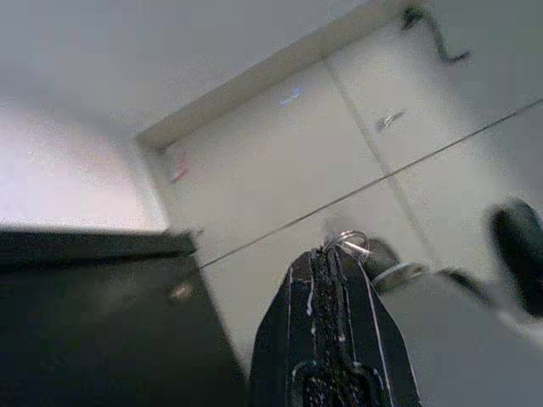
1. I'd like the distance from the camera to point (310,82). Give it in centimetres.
66.7
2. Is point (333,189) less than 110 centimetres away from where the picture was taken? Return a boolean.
True
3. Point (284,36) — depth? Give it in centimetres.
57.6
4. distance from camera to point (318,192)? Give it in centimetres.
64.8
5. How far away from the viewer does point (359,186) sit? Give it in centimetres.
63.3
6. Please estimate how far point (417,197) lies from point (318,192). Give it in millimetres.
177
